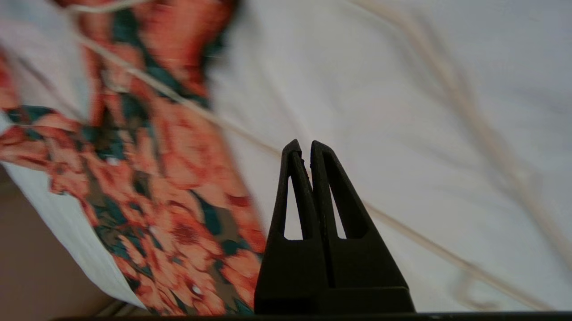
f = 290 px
Depth to the point at (90, 93), please. 31.6 cm
Distance between the point at (110, 59) and the point at (440, 222) please 29.7 cm
Looking at this photo, what's the depth of the point at (476, 105)? 12.7 cm
Estimate the distance from the camera to the point at (556, 63). 10.6 cm
